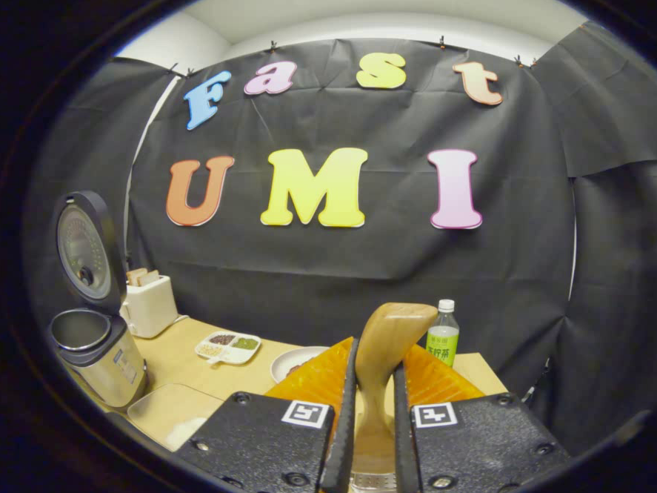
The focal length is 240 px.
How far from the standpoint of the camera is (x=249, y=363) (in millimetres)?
498

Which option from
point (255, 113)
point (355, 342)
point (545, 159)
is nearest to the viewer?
point (355, 342)

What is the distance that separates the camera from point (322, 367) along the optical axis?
0.101 m

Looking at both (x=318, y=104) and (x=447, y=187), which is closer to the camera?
(x=447, y=187)

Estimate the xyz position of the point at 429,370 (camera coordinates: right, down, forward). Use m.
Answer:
(0.043, 0.066, 0.089)

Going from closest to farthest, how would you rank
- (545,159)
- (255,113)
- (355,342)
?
(355,342), (545,159), (255,113)

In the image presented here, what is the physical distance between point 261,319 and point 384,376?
0.785 m

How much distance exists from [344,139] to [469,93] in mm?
535

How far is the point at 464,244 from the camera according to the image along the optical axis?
64.2cm

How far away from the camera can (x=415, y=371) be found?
0.295ft

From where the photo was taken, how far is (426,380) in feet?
0.262

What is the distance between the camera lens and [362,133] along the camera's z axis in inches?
28.86

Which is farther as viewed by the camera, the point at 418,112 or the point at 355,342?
the point at 418,112

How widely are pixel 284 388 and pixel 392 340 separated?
5.3 cm

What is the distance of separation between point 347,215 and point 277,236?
245 mm

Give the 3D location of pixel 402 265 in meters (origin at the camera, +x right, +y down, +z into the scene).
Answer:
(0.224, 0.067, 0.697)

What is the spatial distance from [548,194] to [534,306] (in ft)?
1.472

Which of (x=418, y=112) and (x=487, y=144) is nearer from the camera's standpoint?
(x=487, y=144)

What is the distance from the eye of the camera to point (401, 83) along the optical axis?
0.665 m

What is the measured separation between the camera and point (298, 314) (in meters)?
0.778

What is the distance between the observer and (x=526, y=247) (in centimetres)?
56.5

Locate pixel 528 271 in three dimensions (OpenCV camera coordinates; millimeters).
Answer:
(636, 95, 561)

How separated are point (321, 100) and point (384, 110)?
244mm
